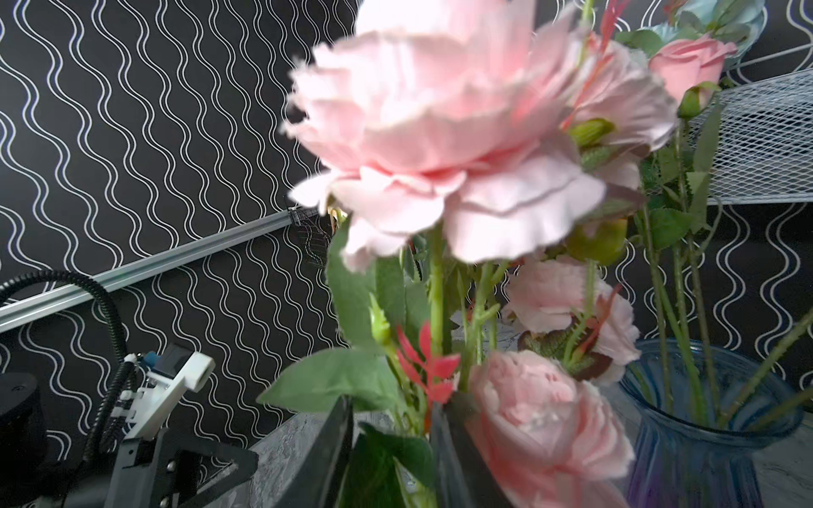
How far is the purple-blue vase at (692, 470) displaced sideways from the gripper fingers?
24.2 centimetres right to line up with the purple-blue vase at (692, 470).
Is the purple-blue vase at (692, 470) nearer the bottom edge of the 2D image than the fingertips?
Yes.
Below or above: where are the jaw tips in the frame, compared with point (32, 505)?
In the frame, the jaw tips are above point (32, 505).
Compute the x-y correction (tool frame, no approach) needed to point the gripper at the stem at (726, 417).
Jog 26.4 centimetres right and 12.5 centimetres down.
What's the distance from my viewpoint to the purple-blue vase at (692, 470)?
Approximately 23.1 centimetres.
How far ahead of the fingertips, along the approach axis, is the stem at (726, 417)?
8.7 centimetres ahead.
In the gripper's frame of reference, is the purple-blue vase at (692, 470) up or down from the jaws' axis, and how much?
About 16.5 centimetres down.
